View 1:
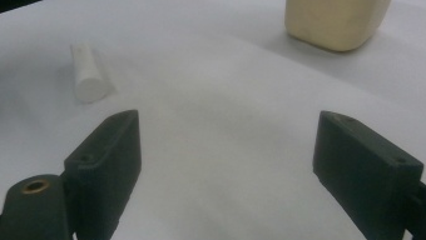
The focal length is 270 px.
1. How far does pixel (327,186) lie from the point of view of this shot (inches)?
Around 3.8 inches.
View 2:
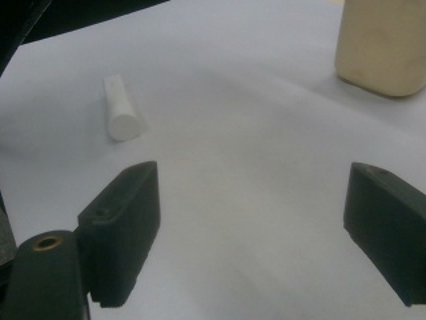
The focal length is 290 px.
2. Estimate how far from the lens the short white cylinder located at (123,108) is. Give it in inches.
Around 10.0 inches.
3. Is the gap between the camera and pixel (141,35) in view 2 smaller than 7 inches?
No.
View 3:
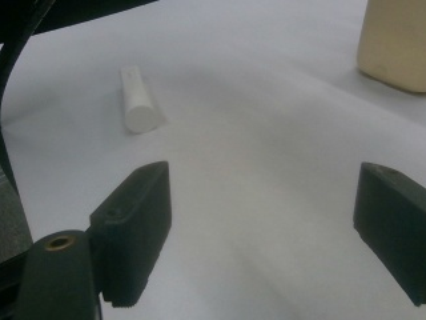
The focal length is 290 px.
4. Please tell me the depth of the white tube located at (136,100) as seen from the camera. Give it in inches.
Around 9.8 inches.
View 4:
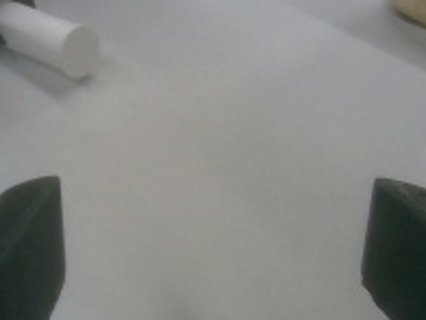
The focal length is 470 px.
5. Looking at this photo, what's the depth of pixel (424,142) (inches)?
Around 8.8 inches.
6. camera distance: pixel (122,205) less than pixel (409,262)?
No.
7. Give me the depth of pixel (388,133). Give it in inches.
Around 9.0 inches.
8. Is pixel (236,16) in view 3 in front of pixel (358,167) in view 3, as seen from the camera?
No.
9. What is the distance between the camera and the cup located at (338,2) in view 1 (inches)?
Around 9.4 inches.
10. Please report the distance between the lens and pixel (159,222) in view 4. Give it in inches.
Around 7.5 inches.
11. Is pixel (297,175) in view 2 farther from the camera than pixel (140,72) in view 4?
No.
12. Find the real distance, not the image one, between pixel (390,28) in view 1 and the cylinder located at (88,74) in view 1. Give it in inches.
Around 12.8 inches.
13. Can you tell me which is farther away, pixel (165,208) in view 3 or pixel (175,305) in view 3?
Pixel (175,305) in view 3.
